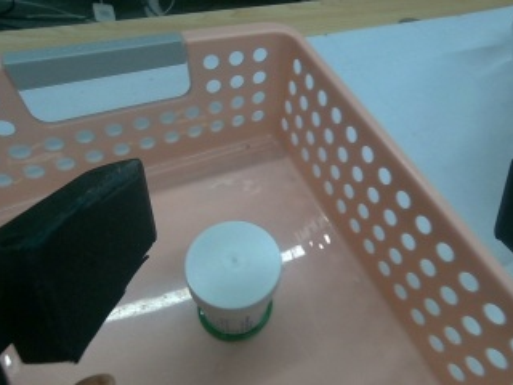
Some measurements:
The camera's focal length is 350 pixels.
1. Need depth of the small white-capped jar from the camera. Tell me briefly.
14.1 centimeters from the camera.
2. What's the minimum gripper opening that fits around the small white-capped jar? Tell me briefly.
Something like 3.7 centimeters.
3. Range to the grey handle? Tell me briefly.
Looks like 16.8 centimeters.
